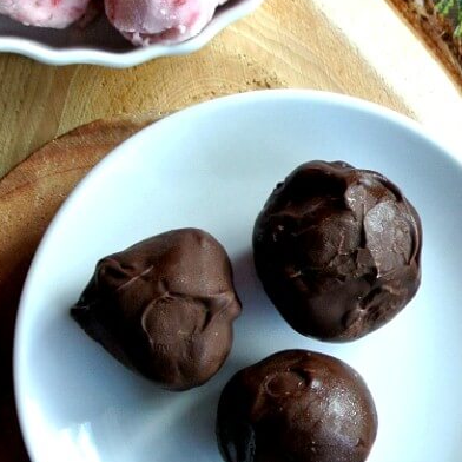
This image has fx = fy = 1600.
> How wide is the glossy chocolate coating @ (337, 249), so I know how far to open the claw? (in inches)
1.4 inches
> Estimate the distance from the camera to the glossy chocolate coating @ (337, 249). (in inches)
13.5 inches
